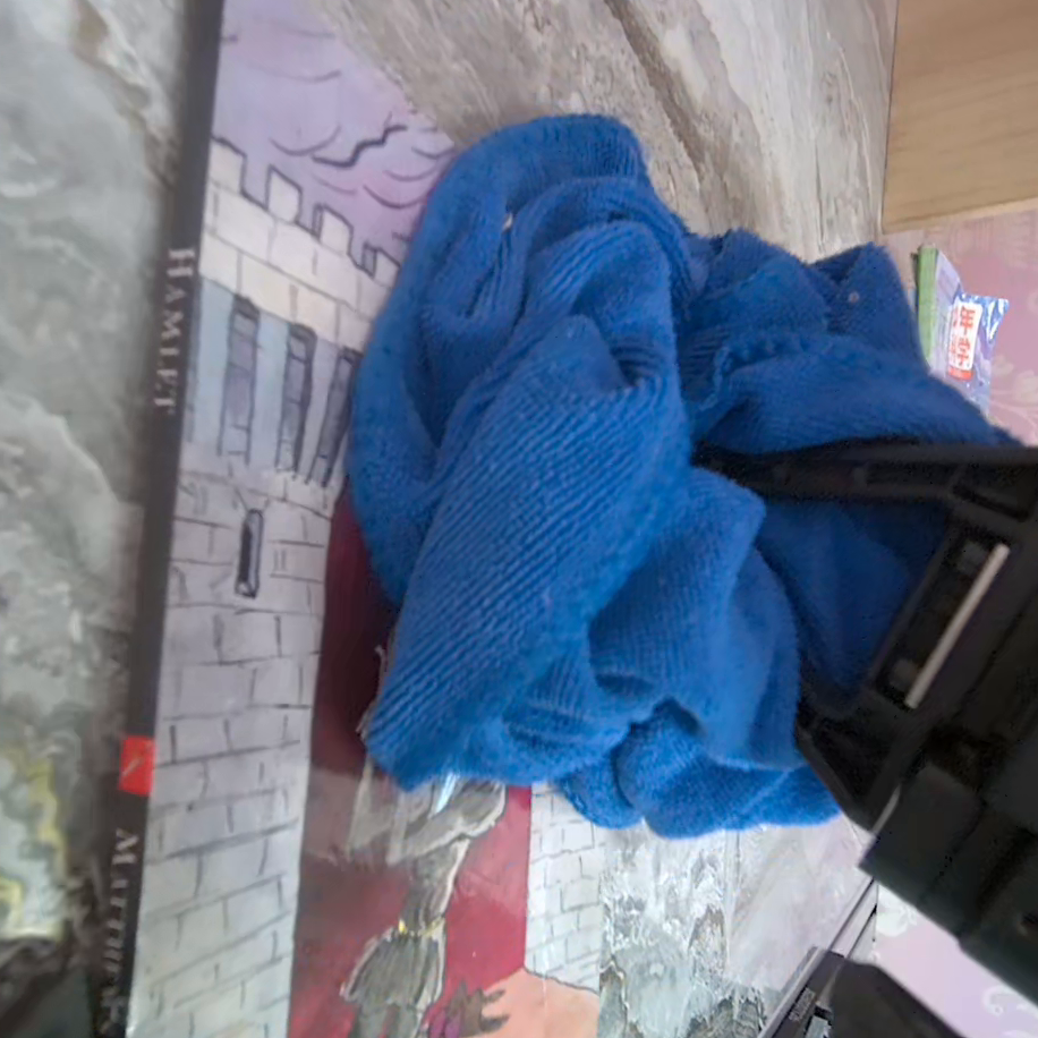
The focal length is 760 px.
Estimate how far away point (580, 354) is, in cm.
12.2
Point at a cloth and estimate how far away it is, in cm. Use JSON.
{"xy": [612, 597], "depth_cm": 12.4}
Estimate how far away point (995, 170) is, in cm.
49.8
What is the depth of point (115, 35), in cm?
9.6
